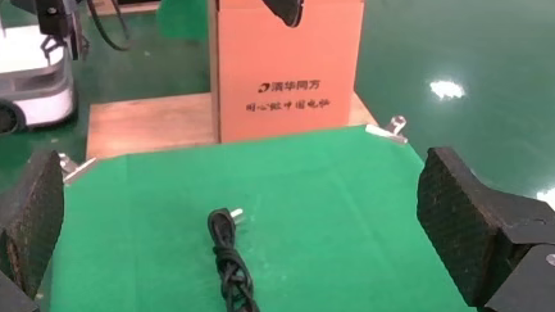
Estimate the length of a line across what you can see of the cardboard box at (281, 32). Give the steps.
True size ≈ 40.9 cm
Opposite edges: (215, 34), (360, 30)
Size in the image = √((360 − 215)² + (34 − 30)²) = 145 px
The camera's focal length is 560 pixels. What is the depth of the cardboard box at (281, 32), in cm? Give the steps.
Distance = focal length × true size / size in the image = 560 × 40.9 / 145 = 158.0 cm
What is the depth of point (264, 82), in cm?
160.2
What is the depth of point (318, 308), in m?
0.689
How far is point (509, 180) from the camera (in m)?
1.853
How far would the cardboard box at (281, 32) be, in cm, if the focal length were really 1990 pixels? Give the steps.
Distance = focal length × true size / size in the image = 1990 × 40.9 / 145 = 561.3 cm
